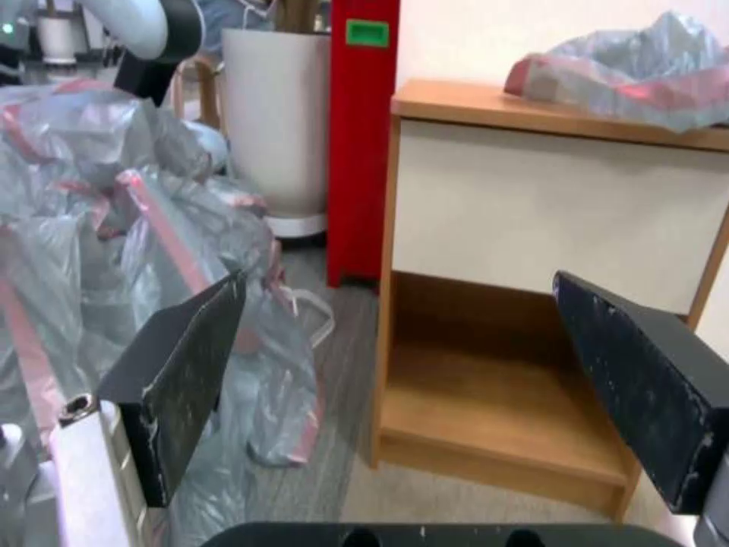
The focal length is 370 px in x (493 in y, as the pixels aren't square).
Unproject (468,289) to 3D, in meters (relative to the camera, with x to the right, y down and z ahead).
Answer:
(0.227, 0.026, 0.818)

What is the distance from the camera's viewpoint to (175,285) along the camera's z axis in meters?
0.579

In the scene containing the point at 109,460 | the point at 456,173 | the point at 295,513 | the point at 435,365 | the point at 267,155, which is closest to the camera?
the point at 109,460

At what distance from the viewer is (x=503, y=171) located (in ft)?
1.397

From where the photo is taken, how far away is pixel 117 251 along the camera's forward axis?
595 millimetres

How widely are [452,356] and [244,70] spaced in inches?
31.44

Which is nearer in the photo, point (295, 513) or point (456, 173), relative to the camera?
point (456, 173)

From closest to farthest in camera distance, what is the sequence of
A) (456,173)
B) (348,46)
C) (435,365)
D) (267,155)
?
(456,173) → (435,365) → (348,46) → (267,155)

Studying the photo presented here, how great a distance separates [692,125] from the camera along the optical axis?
345 mm

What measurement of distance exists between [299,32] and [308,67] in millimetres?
141

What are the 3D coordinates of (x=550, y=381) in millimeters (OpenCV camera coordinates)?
(350, 152, 699)

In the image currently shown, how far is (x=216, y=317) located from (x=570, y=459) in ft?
2.028

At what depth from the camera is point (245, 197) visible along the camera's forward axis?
103.4 cm

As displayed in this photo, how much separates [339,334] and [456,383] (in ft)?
1.029

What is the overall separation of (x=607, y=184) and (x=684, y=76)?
9.9 cm

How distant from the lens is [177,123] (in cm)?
101.5

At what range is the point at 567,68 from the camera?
40.9cm

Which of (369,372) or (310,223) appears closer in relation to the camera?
(369,372)

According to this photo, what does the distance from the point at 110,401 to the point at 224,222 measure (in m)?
0.849

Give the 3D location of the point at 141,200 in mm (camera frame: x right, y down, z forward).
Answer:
(-361, -88, 598)

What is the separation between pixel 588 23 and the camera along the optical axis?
25.67 inches

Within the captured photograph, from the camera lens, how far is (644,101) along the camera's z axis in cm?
35.0

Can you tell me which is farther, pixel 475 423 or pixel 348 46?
pixel 348 46
